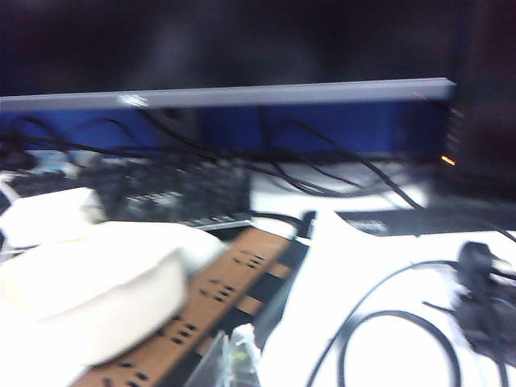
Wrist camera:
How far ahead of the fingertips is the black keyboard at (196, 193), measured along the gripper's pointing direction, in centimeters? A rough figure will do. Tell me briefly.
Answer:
Close to 28 centimetres.
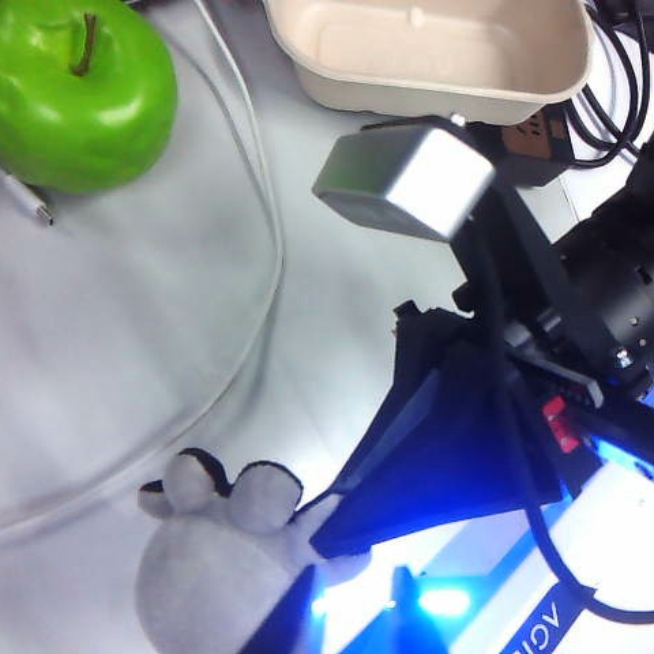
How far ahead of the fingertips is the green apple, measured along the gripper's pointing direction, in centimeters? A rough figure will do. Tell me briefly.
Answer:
Close to 19 centimetres.
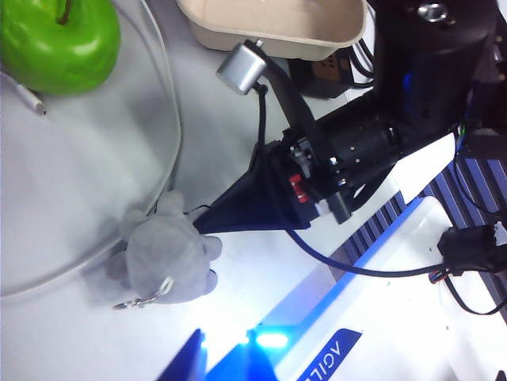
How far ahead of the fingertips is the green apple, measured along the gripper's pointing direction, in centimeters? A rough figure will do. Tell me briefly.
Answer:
Close to 18 centimetres.
